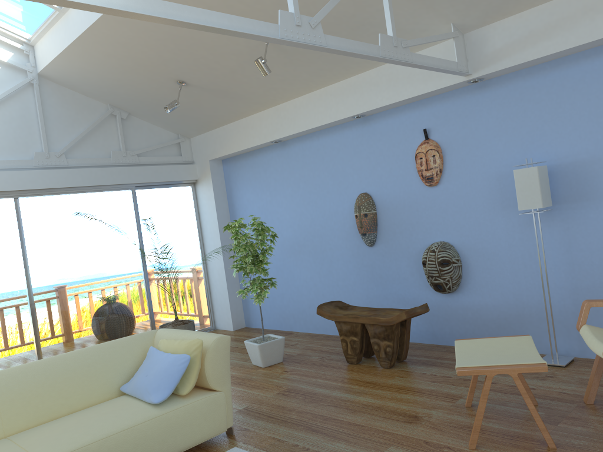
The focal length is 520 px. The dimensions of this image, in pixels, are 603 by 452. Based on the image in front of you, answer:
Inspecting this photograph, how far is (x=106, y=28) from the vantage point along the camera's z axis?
460 cm

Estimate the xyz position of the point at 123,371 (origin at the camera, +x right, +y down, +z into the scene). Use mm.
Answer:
(-1187, 967, 3479)

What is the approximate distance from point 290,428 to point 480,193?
2398mm

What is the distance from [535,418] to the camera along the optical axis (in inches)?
104

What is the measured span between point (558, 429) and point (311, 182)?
3.50m

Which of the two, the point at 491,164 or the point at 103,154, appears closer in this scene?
the point at 491,164

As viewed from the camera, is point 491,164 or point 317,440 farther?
point 491,164

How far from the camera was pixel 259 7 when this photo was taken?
4.05m

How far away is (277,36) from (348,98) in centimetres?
233

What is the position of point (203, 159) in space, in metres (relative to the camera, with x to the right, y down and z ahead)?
(-1.26, -0.86, 6.72)

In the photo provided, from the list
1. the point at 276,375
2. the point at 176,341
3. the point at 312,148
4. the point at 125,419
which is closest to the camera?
the point at 125,419

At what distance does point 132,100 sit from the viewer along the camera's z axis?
19.6 feet

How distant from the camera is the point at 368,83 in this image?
15.5 feet

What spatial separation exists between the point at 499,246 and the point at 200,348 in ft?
8.27

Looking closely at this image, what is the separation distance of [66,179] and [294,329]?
3.05 m

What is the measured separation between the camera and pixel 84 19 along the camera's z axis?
4.66m

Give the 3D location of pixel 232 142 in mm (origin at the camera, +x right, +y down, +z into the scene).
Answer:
(-821, -997, 6251)

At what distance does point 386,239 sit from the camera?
5.03 meters

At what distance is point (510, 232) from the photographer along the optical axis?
4.16 meters

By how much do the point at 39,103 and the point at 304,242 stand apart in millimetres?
3222

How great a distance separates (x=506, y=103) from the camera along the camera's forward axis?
13.3 ft

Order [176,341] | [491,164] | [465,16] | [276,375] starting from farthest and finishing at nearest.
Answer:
[276,375]
[491,164]
[465,16]
[176,341]

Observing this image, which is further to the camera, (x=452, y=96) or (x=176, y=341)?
(x=452, y=96)
